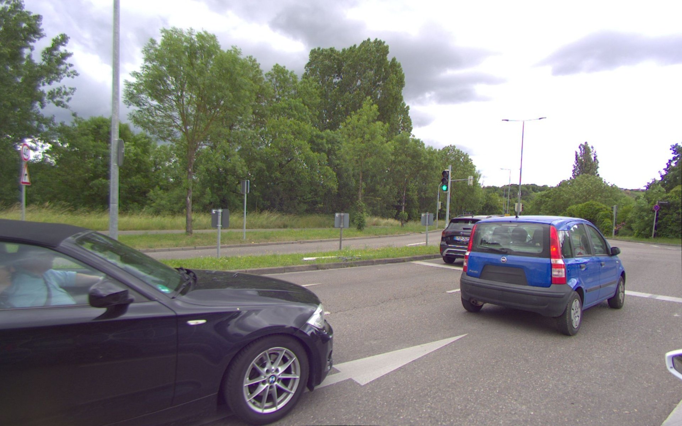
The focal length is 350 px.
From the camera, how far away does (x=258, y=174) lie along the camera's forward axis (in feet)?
97.3

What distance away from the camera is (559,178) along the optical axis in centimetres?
6894

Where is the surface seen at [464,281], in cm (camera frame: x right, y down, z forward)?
(176, 92, 509)

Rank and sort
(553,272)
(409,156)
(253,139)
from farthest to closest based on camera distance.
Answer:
(409,156) > (253,139) > (553,272)

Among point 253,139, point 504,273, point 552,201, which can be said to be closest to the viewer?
point 504,273

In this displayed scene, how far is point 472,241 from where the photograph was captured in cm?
524

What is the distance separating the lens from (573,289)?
468 centimetres

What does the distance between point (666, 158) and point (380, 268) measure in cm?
4620

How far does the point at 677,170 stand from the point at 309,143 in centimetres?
3508

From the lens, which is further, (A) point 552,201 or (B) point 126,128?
(A) point 552,201

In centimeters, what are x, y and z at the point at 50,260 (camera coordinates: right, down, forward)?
(-167, 25, 200)

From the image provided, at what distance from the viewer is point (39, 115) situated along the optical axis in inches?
1312

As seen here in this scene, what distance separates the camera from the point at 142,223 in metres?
21.1

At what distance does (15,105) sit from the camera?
3066 cm

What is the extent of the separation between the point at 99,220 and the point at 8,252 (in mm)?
21857

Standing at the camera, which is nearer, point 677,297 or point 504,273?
point 504,273

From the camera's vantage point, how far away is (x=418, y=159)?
1310 inches

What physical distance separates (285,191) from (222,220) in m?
24.1

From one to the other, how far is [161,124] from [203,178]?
10261 millimetres

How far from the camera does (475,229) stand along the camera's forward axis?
520 cm

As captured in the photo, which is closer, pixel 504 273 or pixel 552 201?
pixel 504 273

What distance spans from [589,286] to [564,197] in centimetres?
6621

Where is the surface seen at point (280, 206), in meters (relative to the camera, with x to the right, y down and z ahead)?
(-5.91, -0.80, 32.76)
